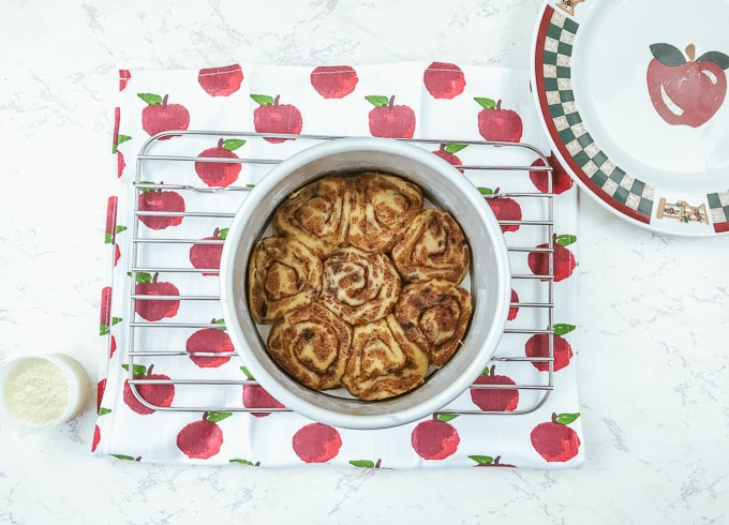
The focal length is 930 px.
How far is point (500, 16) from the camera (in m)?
0.801
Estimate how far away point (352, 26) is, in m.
0.800
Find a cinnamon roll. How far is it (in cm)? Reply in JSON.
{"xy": [311, 345], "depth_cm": 67.5}
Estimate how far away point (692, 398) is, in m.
0.811
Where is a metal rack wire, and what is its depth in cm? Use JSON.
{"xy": [224, 208], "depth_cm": 76.6}
